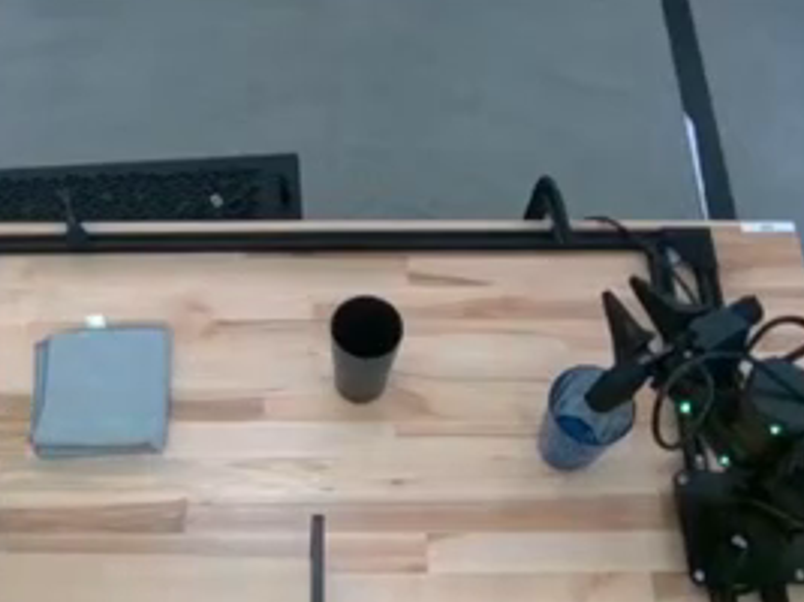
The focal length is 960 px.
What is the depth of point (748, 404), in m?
0.814
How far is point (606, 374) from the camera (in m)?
0.874
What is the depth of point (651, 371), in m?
0.904
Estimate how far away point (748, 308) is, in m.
0.912
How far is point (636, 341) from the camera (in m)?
0.892
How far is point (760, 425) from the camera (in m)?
0.809
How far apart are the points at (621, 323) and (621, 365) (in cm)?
6.0
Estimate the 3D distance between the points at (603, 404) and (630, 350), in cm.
5.6
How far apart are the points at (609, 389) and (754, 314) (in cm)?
17.2
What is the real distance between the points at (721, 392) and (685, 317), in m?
0.089
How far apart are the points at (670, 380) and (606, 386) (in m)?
0.070
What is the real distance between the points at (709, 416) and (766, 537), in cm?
14.8
